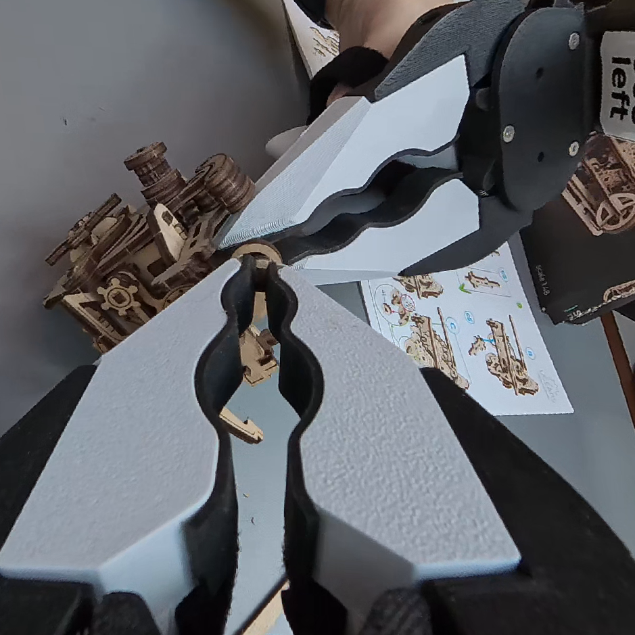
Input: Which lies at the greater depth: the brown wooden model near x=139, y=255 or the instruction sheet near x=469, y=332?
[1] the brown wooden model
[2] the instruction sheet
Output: 2
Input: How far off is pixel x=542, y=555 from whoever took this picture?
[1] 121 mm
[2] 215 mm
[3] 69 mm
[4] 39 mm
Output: 3
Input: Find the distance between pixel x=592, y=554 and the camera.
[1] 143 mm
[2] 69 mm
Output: 2
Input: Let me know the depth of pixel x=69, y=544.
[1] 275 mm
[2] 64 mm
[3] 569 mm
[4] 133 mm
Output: 2
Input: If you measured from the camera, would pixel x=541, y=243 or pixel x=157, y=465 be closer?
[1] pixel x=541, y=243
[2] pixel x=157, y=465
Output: 2
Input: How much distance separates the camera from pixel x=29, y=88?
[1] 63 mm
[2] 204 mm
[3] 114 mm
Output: 2
